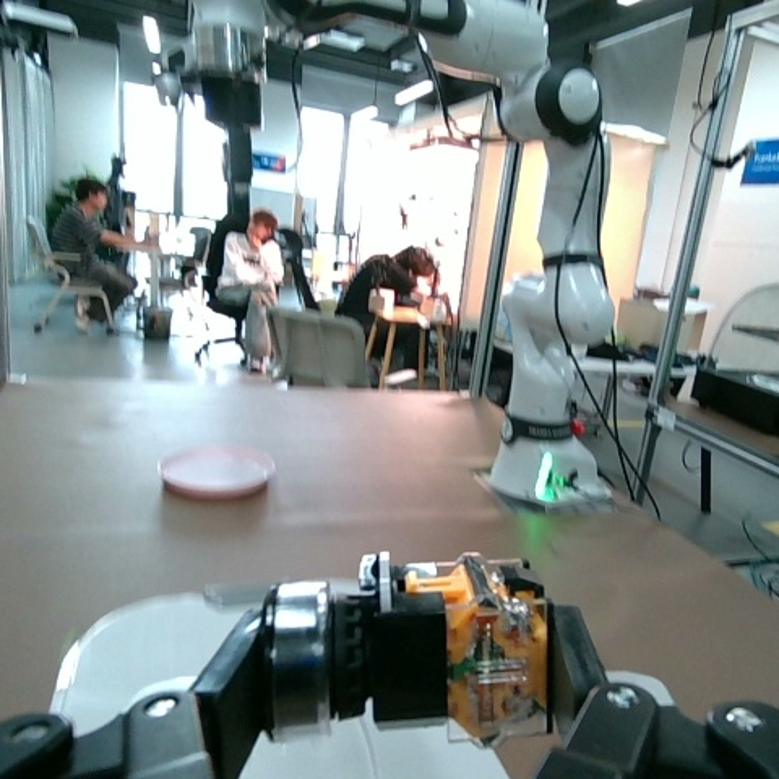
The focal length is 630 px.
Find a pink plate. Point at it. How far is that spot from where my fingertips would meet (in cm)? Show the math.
Where the fingertips would meet: at (413, 633), depth ≈ 16.4 cm
Pink plate: at (205, 471), depth ≈ 102.9 cm
Ahead = object depth - fingertip depth = 102.9 - 16.4 = 86.5 cm
Right of the fingertips ≈ -39.7 cm
Down from the fingertips ≈ 6.1 cm
Total distance = √(ahead² + right² + down²) = √(86.5² + (-39.7)² + 6.1²) = 95.4 cm
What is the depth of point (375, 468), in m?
1.195
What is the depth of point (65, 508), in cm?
88.0
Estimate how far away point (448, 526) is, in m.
0.993
